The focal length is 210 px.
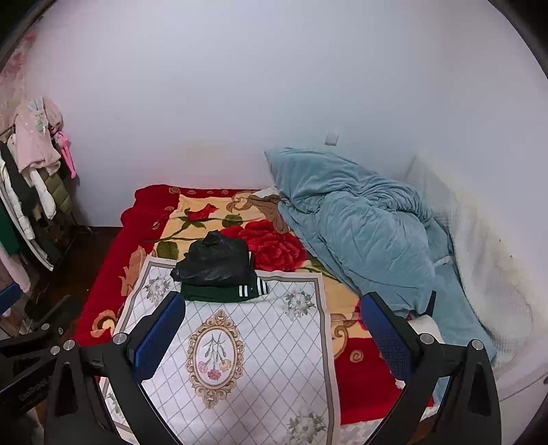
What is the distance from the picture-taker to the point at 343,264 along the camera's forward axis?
832 millimetres

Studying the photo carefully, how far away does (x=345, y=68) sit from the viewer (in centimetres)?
85.9

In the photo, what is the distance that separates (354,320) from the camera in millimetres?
765

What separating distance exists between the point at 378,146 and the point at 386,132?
0.372 ft

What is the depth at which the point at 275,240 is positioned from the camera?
1.073 m

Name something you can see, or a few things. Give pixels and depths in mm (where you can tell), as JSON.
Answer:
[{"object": "white pillow", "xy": [486, 260]}, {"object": "jacket", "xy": [214, 262], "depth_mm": 817}, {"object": "green garment", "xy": [223, 293], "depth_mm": 761}]

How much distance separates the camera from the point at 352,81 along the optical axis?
912 millimetres

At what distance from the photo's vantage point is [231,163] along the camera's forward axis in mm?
1241

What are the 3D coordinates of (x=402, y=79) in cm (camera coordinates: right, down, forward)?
(81.5, -94.6, 85.7)

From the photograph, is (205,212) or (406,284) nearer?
(406,284)

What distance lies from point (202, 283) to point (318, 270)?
51.2 centimetres

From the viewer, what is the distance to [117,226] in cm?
149.2

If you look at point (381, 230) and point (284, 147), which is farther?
point (284, 147)

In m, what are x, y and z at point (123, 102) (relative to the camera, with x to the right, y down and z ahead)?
(-0.924, -0.800, 0.868)

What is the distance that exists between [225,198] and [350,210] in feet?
2.542

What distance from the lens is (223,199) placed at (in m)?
1.305

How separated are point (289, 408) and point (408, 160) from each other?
1.638 meters

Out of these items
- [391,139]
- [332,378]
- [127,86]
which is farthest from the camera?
[391,139]
